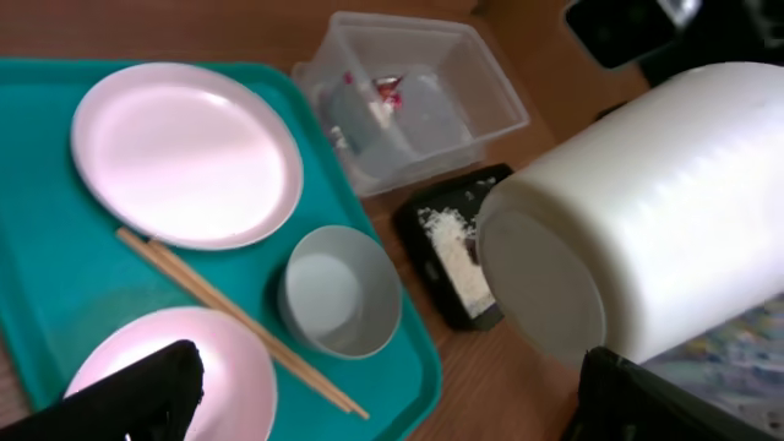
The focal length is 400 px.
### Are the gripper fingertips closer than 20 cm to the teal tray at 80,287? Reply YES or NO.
NO

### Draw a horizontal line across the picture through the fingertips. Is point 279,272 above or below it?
above

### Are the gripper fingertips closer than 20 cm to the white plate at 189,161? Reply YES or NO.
NO

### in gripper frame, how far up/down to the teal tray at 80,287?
down: 9.0 cm

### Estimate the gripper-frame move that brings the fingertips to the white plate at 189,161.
left: 18.2 cm, down: 3.5 cm, forward: 27.1 cm

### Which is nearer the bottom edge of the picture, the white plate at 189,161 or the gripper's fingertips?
the gripper's fingertips

